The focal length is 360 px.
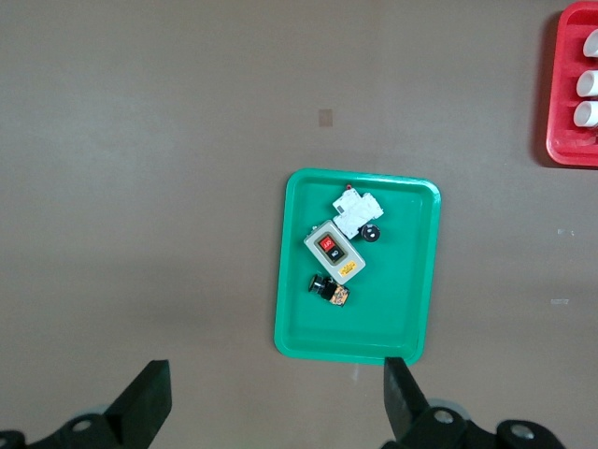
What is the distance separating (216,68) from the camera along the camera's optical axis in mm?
616

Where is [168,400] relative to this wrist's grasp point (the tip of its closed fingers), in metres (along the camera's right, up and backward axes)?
(-0.045, -0.010, 0.014)

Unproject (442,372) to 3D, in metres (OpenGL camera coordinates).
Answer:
(0.260, -0.267, -0.666)

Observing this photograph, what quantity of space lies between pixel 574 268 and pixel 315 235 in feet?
1.572

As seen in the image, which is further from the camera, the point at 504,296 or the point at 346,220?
the point at 504,296

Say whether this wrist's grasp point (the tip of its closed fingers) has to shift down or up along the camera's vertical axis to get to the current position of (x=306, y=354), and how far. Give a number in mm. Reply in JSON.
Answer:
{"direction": "down", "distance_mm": 157}

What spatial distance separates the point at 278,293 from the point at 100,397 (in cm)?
39.6

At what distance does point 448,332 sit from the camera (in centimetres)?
65.9

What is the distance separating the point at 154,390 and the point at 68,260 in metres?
0.628

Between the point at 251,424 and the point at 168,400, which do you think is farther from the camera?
the point at 251,424

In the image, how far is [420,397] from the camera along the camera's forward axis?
11.6cm

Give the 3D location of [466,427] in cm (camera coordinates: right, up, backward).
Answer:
(4.6, -5.6, -10.0)

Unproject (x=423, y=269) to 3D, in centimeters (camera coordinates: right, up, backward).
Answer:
(21.0, -7.1, -62.4)

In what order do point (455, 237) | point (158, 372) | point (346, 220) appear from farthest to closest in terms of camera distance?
point (455, 237) > point (346, 220) > point (158, 372)

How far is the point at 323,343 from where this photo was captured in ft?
2.133

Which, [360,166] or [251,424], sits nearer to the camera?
[360,166]

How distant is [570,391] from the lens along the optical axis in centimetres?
67.0

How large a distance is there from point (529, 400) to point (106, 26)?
1.010 meters

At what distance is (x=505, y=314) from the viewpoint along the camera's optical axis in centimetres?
65.7

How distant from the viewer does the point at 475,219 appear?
0.641 metres

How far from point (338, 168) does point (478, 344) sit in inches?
16.23

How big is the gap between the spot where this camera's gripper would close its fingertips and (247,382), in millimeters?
557

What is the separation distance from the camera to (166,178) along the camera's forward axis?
633 mm

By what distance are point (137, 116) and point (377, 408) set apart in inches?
26.79

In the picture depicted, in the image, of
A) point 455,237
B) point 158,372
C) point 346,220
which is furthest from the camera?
point 455,237

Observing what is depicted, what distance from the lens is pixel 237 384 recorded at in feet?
2.191

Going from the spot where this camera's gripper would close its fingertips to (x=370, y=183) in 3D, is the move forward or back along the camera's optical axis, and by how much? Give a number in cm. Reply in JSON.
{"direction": "forward", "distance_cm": 45.5}
